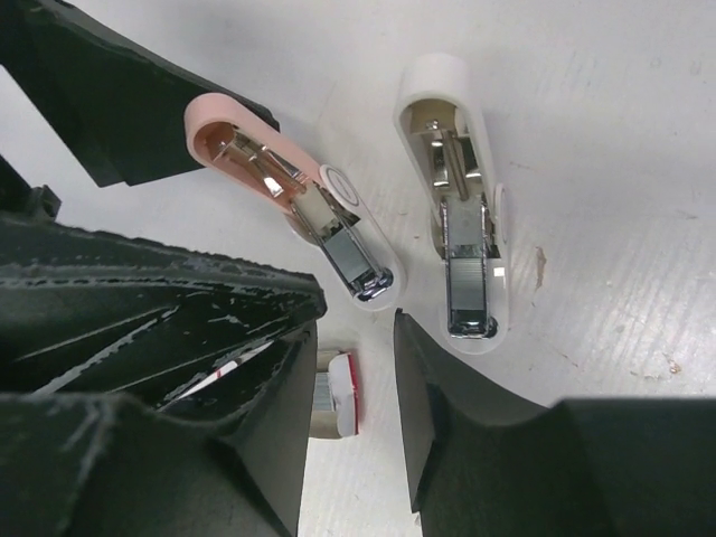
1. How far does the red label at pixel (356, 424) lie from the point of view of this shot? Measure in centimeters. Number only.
19.5
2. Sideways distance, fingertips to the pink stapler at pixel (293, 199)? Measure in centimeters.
left by 2.6
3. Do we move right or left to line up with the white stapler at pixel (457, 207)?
right
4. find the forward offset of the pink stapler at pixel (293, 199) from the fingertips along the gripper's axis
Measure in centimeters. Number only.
5.8
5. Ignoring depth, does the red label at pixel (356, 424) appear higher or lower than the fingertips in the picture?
lower
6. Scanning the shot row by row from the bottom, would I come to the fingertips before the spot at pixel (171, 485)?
no
